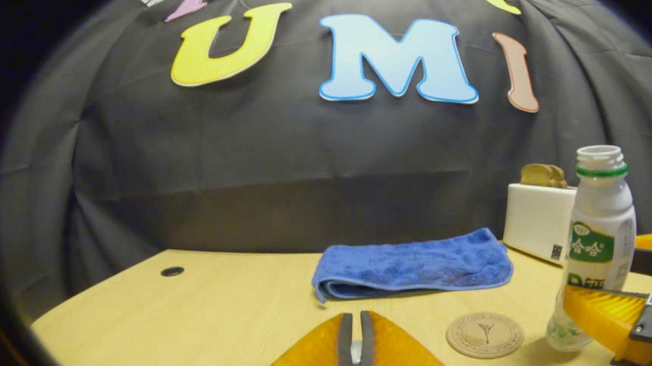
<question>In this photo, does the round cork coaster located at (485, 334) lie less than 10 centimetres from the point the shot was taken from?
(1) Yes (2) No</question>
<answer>(2) No</answer>
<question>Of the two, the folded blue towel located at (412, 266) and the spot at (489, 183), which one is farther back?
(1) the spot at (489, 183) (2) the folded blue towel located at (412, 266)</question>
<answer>(1) the spot at (489, 183)</answer>
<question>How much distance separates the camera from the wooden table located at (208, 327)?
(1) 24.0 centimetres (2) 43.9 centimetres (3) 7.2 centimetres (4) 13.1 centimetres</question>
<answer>(1) 24.0 centimetres</answer>
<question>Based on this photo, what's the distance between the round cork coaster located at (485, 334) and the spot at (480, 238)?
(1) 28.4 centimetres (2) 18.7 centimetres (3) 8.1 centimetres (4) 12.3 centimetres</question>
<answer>(1) 28.4 centimetres</answer>
